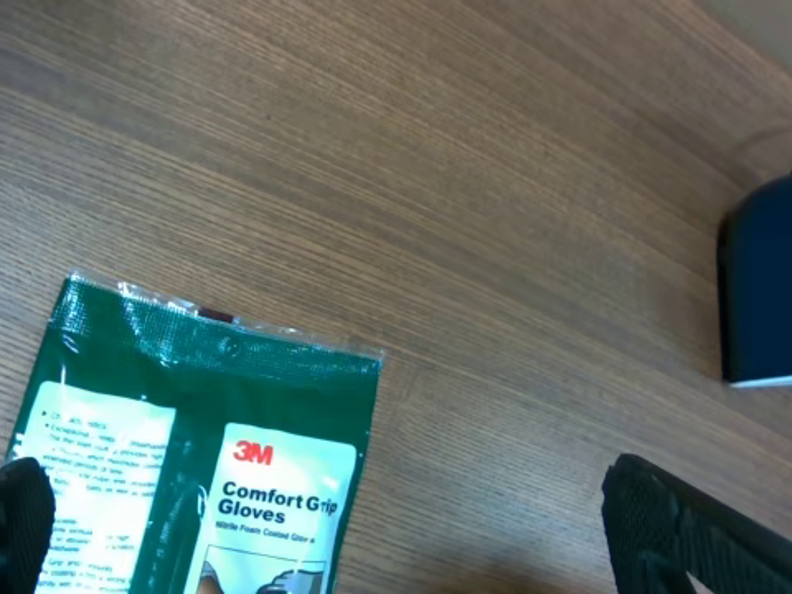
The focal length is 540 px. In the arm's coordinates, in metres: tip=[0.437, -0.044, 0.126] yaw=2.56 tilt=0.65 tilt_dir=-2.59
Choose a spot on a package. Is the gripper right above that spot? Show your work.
Package: at (192, 428)
Where the gripper would land: (232, 417)
Error right in the picture ≈ -0.015 m
Error up in the picture ≈ -0.004 m
Picture right, in the arm's axes = (cos(yaw), sin(yaw)) = (cos(2.56), sin(2.56)) = (-0.836, 0.549)
Picture up, in the arm's axes = (-sin(yaw), cos(yaw)) = (-0.549, -0.836)
Move = error right × picture right + error up × picture up = -0.015 × (-0.836, 0.549) + (-0.004) × (-0.549, -0.836) = (0.015, -0.005) m
Target = tip + move = (0.437, -0.044) + (0.015, -0.005) = (0.452, -0.049) m
Length of the move = √(0.015² + (-0.005)²) = 0.016 m
Lined up (within 0.02 m)? 0.016 < 0.02, so yes
